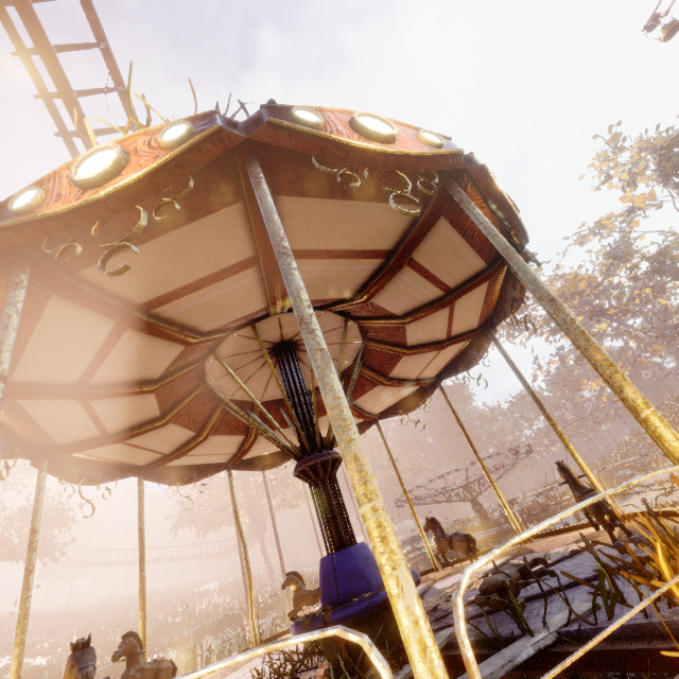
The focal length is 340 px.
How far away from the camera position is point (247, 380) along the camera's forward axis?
20.1ft

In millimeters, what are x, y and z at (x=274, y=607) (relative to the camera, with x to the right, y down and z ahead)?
(-4162, 17088, 21656)

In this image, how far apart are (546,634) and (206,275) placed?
3.92 m

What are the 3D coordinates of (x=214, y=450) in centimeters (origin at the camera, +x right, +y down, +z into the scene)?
(-249, 221, 678)

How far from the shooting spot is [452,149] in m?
3.01

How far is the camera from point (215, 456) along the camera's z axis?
7125 millimetres

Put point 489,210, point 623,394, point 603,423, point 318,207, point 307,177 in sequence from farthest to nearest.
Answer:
point 603,423 → point 489,210 → point 318,207 → point 307,177 → point 623,394

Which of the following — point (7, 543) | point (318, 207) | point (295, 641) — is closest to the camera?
point (295, 641)

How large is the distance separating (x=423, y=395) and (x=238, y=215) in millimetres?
6483

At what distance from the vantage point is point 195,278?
126 inches

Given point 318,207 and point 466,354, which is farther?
point 466,354

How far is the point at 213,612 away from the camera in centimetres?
2631

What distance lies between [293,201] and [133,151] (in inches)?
46.5

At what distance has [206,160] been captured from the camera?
2.33m

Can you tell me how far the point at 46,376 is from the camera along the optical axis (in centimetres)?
362

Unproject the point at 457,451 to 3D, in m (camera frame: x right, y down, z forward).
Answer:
(25.11, 23.76, 72.06)

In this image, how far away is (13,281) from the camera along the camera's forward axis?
244 cm

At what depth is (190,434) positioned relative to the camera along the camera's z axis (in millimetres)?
5957

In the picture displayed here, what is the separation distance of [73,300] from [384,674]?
335cm

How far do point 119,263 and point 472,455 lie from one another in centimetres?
8137

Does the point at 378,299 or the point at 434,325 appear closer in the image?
the point at 378,299

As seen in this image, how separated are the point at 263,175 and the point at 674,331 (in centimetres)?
5063

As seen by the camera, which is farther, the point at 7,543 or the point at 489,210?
the point at 7,543
